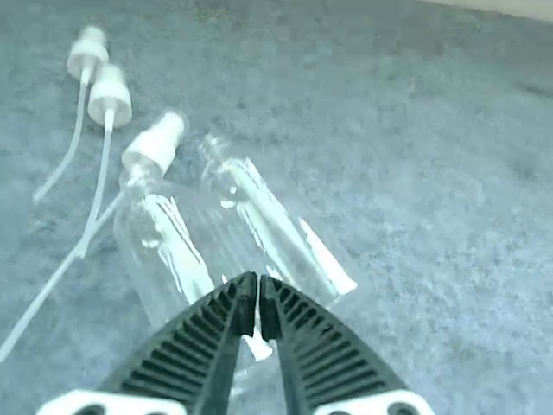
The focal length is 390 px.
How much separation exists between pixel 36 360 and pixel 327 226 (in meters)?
0.142

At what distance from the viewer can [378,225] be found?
215mm

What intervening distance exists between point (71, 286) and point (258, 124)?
0.455 ft

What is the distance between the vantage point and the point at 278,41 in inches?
12.04

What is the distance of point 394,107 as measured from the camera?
0.913 ft

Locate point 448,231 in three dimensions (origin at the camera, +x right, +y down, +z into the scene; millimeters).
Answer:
(91, 13, 220)

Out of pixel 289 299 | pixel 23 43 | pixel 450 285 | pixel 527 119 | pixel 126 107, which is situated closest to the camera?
pixel 289 299

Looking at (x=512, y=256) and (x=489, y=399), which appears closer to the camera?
(x=489, y=399)

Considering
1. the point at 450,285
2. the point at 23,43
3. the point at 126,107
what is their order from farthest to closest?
the point at 23,43 → the point at 126,107 → the point at 450,285

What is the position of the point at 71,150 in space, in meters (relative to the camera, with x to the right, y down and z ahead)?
(-0.118, -0.032, 0.214)

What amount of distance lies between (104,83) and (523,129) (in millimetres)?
284

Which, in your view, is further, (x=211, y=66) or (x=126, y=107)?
(x=211, y=66)

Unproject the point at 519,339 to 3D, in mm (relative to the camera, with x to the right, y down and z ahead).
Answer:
(112, 63, 187)

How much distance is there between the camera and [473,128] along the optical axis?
0.277 metres

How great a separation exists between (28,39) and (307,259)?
25.3 cm

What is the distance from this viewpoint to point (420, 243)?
21.2cm

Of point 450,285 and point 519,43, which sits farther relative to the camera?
point 519,43

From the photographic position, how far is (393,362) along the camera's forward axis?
6.77 inches

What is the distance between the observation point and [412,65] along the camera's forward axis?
0.314 metres

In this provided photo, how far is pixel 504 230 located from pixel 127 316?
205mm

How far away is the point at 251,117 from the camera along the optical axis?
0.251m

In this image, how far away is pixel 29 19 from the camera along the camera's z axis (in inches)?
10.95

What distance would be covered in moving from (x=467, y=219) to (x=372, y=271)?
73mm
